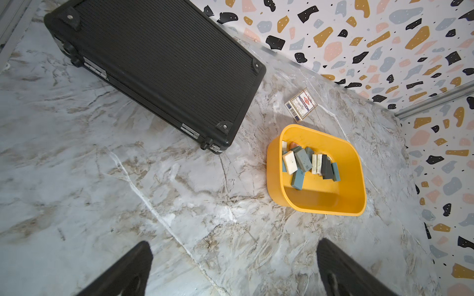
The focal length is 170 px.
Query: up or down, gripper frame, gripper line to the black case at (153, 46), how far
Measure in m.
Result: Up 0.111 meters.
Query: Where is the black case left-right relative to the gripper fingers, and how far (m)?
Result: Left 0.129 meters.
Query: Moving forward 0.5 meters along where it's aimed, does the hand stay short of the black case? (Y/N)
Result: N.
